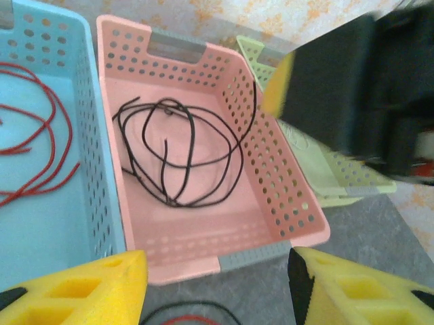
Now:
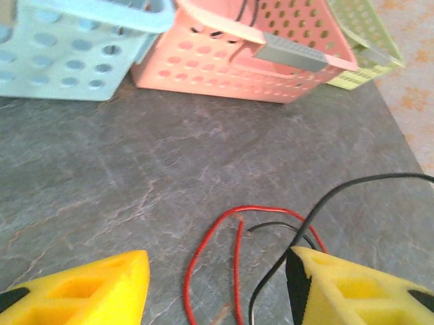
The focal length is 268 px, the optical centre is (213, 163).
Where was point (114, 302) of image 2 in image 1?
on the gripper
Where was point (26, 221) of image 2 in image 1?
out of view
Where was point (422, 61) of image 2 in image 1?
hidden
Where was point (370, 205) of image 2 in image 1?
out of view
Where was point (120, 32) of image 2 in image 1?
hidden
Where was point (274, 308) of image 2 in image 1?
out of view
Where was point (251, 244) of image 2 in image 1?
out of view
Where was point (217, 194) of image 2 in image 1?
out of view
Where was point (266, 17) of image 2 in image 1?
[252, 162]
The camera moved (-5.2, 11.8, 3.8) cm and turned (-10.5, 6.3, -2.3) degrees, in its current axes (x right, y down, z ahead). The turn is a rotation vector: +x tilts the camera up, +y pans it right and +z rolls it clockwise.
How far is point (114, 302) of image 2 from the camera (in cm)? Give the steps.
Same point in image 1: it moves with the camera, so can't triangulate
Depth ≈ 6.7 cm
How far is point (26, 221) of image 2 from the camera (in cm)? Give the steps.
Same point in image 1: out of view, so can't triangulate
Depth ≈ 13.2 cm
